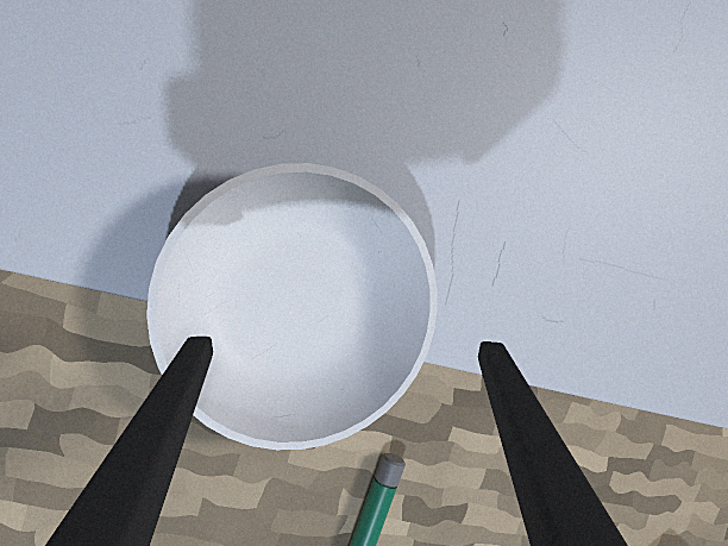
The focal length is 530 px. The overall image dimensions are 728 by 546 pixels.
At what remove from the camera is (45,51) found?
0.580 ft

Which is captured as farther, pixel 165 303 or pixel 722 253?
pixel 722 253

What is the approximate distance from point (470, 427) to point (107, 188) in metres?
0.18

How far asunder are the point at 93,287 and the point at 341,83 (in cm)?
12.0

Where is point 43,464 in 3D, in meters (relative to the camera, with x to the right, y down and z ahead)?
(-0.118, 0.071, 0.193)

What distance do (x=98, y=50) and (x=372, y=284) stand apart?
12.8cm

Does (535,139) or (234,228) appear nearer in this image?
(234,228)

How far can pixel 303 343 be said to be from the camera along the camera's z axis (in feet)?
0.69

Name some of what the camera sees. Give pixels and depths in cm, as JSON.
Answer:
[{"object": "bowl", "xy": [295, 303], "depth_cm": 20.8}, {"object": "pen", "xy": [366, 532], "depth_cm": 22.5}]

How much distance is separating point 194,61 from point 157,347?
10.2cm

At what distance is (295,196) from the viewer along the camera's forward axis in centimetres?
19.4

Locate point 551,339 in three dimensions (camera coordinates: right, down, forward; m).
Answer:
(0.090, 0.032, 0.252)

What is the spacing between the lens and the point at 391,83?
0.697ft

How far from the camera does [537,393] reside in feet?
0.83

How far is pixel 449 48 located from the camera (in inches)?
8.57

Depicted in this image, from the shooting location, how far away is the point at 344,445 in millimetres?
227

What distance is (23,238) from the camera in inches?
7.15
